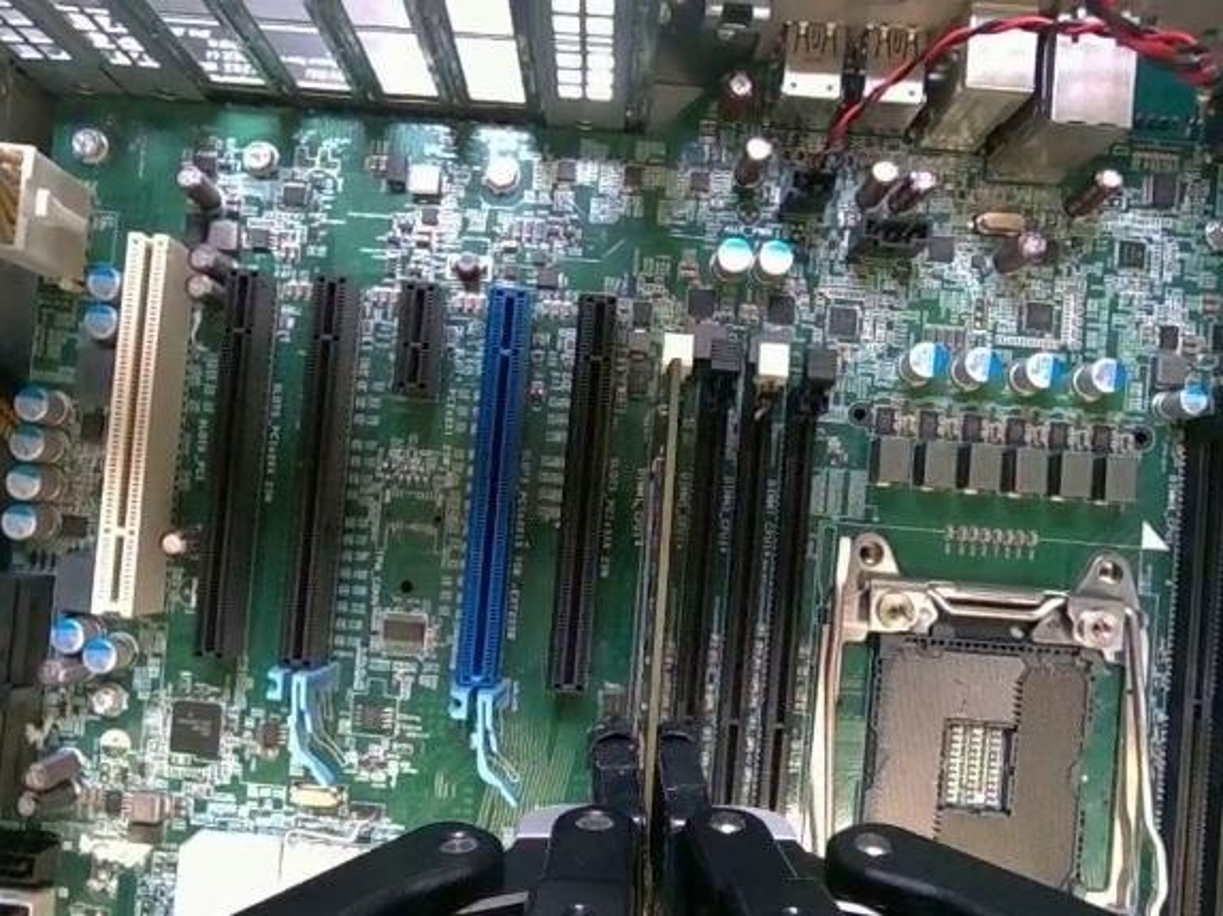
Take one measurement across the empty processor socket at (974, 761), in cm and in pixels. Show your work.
Physical size: about 4.6 cm
Edges: (875, 752), (1073, 770)
Size in the image = sqrt((1073 - 875)^2 + (770 - 752)^2) = 199 px
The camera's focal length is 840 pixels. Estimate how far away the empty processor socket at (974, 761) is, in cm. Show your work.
Distance from the camera = focal length * physical size / size in the image = 840 * 4.6 / 199 = 19.4 cm
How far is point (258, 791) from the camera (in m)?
0.198
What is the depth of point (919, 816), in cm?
19.2
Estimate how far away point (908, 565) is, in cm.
19.5
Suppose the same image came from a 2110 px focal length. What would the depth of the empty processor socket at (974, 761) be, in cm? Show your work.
Distance from the camera = focal length * physical size / size in the image = 2110 * 4.6 / 199 = 48.8 cm
